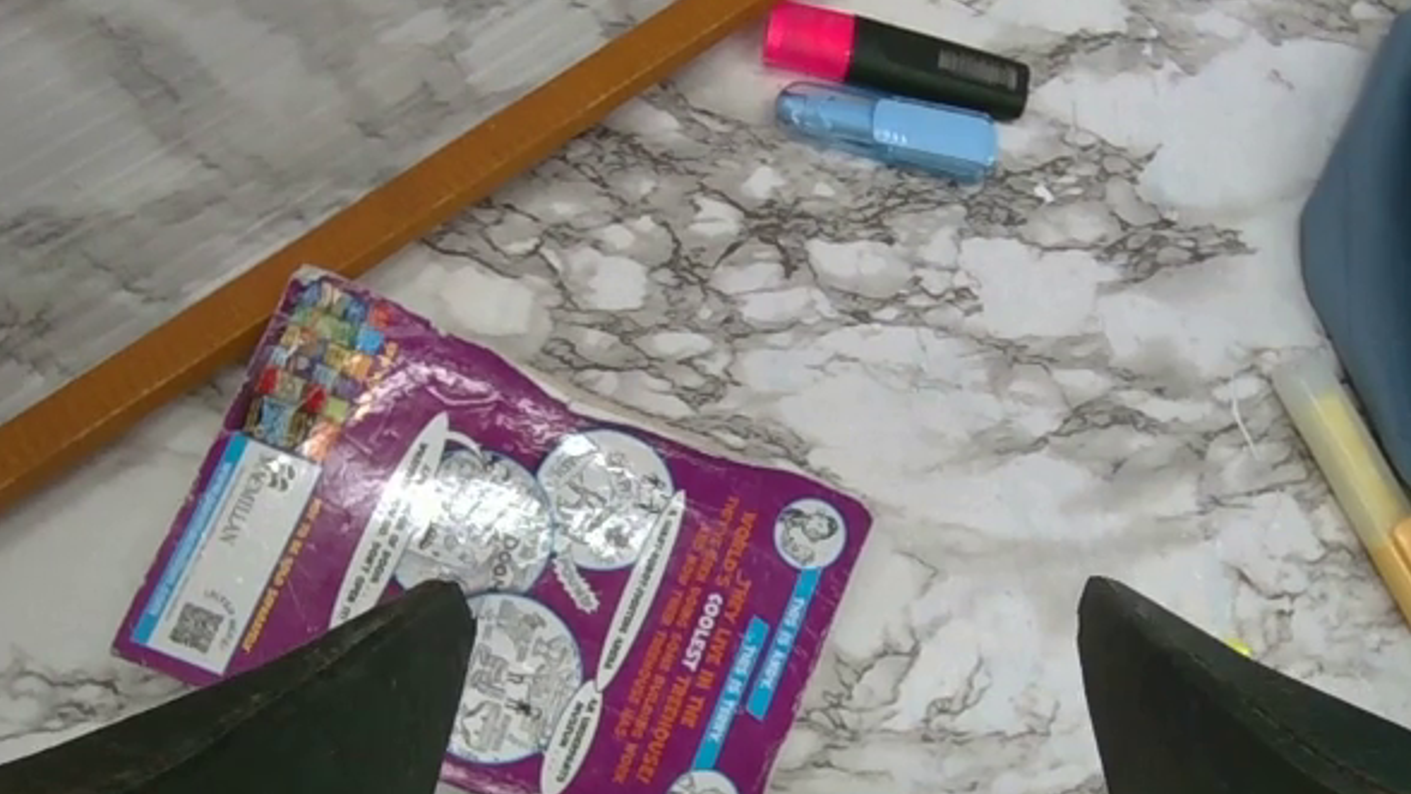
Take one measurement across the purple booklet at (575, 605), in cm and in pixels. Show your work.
Real span ≈ 19.5 cm
Edge pixels: (207, 458), (800, 695)
Span in the image = √((800 - 207)² + (695 - 458)²) = 639 px
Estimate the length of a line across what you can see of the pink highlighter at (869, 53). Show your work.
Real span ≈ 10.5 cm
Edge pixels: (766, 30), (1027, 90)
Span in the image = √((1027 - 766)² + (90 - 30)²) = 268 px
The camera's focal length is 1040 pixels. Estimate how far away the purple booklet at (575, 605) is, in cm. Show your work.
Depth = focal length · real span / span in the image = 1040 · 19.5 / 639 = 31.7 cm
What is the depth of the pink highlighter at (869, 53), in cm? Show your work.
Depth = focal length · real span / span in the image = 1040 · 10.5 / 268 = 40.7 cm
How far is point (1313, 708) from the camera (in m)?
0.095
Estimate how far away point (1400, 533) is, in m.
0.391
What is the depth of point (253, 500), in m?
0.313
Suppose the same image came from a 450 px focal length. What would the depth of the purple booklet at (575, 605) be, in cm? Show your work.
Depth = focal length · real span / span in the image = 450 · 19.5 / 639 = 13.7 cm
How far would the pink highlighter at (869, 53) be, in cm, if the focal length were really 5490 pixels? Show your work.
Depth = focal length · real span / span in the image = 5490 · 10.5 / 268 = 215.1 cm
